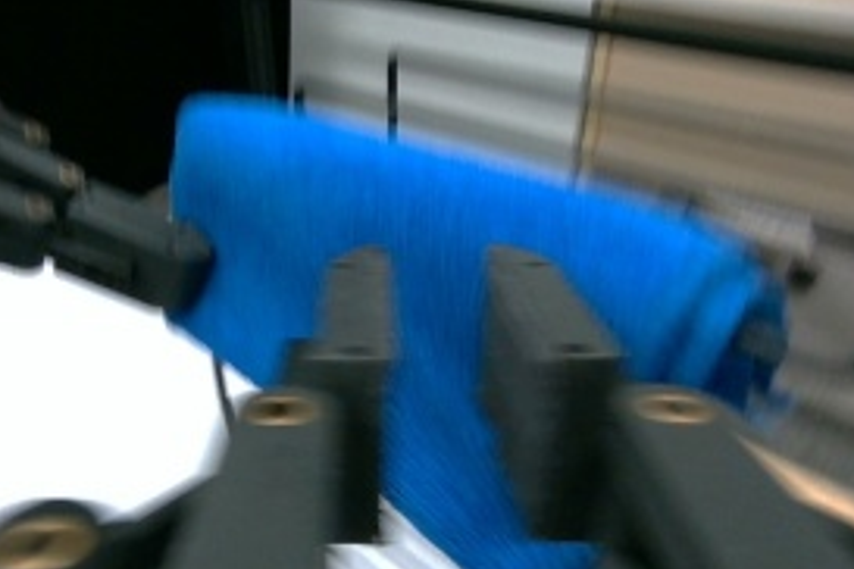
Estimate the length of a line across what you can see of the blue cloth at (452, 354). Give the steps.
Actual size ~ 8.3 cm
Edge pixels: (410, 522), (501, 168)
Size in the image = sqrt((501 - 410)**2 + (522 - 168)**2) = 366 px
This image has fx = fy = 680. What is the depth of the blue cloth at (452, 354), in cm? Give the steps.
Depth = focal length * actual size / size in the image = 680 * 8.3 / 366 = 15.4 cm
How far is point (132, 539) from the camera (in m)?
0.060
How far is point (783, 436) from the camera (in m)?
1.218
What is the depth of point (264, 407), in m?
0.069
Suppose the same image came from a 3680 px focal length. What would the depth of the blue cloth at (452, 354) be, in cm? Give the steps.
Depth = focal length * actual size / size in the image = 3680 * 8.3 / 366 = 83.5 cm
